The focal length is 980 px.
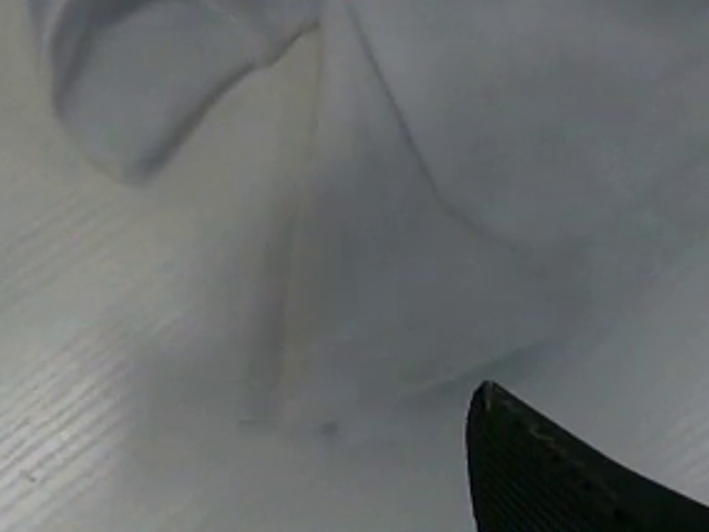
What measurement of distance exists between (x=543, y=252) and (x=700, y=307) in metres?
0.054

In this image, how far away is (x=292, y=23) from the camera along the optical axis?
319 millimetres

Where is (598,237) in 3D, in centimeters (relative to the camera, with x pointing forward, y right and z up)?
(32.7, 7.8, 0.9)

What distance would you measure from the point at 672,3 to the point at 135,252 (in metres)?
0.193

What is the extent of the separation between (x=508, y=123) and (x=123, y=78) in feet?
0.412

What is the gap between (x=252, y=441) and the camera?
31.0 cm

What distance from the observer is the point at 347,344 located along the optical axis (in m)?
0.315

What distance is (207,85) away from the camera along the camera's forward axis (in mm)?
314

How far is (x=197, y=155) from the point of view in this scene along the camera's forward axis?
31.3cm

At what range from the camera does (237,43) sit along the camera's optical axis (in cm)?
31.6

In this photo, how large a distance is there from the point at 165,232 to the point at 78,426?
68mm

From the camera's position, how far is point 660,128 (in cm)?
33.2

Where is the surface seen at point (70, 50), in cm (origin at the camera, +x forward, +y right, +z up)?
(30.9, -9.2, 7.0)

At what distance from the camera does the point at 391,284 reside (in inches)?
12.52

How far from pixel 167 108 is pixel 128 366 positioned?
84 mm

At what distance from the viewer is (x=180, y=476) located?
1.006ft

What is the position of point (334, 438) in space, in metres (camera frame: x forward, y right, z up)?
(0.313, -0.007, -0.055)

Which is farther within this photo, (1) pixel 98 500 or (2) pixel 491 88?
(2) pixel 491 88

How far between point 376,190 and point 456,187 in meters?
0.026
